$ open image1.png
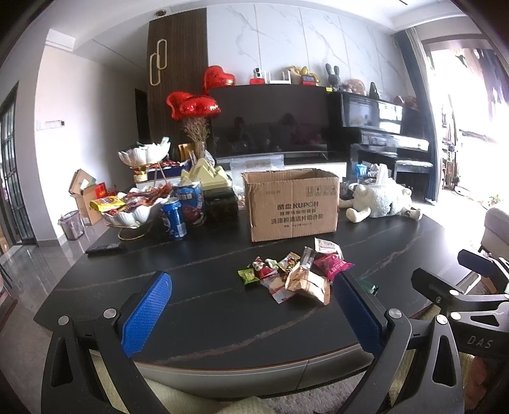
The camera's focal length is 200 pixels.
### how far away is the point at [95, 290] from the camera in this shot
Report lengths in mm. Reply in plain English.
Estimated at 326mm.

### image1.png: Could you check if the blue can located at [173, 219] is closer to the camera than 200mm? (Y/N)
N.

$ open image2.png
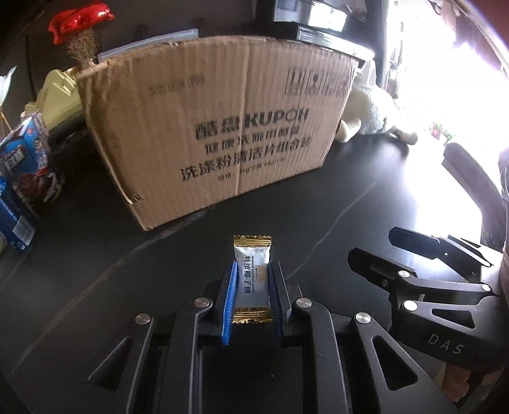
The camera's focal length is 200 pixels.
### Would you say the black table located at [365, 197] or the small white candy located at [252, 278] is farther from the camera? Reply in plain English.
It would be the black table.

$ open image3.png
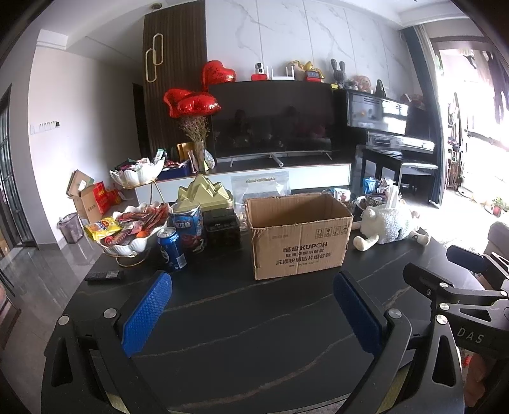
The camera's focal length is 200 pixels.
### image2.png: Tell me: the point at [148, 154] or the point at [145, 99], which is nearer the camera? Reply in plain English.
The point at [145, 99] is nearer.

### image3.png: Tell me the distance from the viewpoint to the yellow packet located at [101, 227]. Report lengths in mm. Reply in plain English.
It's about 477mm away.

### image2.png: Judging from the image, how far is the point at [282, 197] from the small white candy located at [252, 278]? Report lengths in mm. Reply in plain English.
Roughly 116mm in a straight line.

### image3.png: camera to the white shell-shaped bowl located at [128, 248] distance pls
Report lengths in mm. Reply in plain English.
Depth: 443mm.

